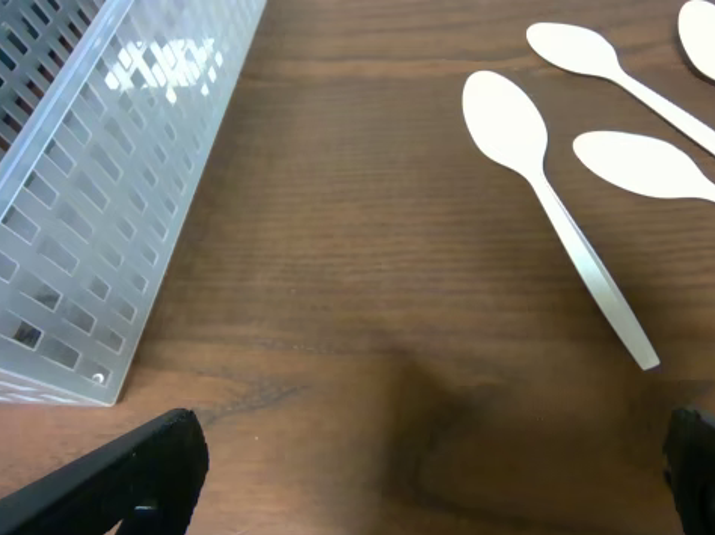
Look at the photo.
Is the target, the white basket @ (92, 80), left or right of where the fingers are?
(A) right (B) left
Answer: (B) left
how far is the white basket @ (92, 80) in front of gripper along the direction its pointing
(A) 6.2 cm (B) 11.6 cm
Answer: (B) 11.6 cm
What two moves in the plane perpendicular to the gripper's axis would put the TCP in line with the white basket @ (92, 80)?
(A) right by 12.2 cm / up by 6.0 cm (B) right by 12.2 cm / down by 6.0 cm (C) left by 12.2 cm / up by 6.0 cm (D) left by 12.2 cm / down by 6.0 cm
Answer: (C) left by 12.2 cm / up by 6.0 cm
